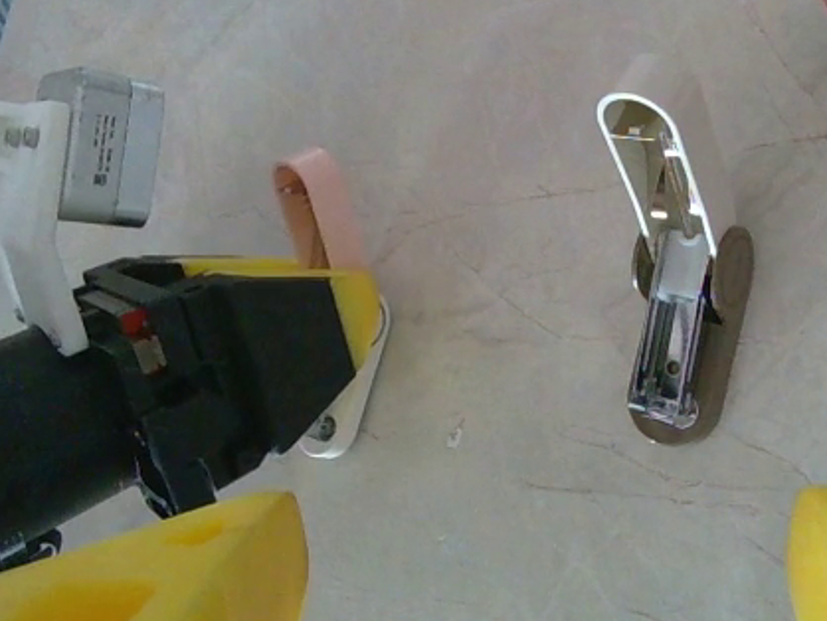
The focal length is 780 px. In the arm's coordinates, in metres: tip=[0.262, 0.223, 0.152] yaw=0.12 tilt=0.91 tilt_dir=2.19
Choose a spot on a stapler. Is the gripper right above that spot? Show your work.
Stapler: pixel (675, 297)
Where the gripper would land: (821, 499)
Offset right in the picture ≈ -0.029 m
Offset up in the picture ≈ 0.055 m
Picture right, in the arm's axes = (cos(yaw), sin(yaw)) = (cos(0.12), sin(0.12)) = (0.993, 0.120)
Picture up, in the arm's axes = (-sin(yaw), cos(yaw)) = (-0.120, 0.993)
Move = offset right · picture right + offset up · picture up = -0.029 · (0.993, 0.120) + 0.055 · (-0.120, 0.993) = (-0.035, 0.051) m
New position = tip + move = (0.262, 0.223) + (-0.035, 0.051) = (0.227, 0.274) m
Length of the move = √((-0.035)² + 0.051²) = 0.062 m
Lined up (within 0.02 m)? 0.062 ≥ 0.02, so no
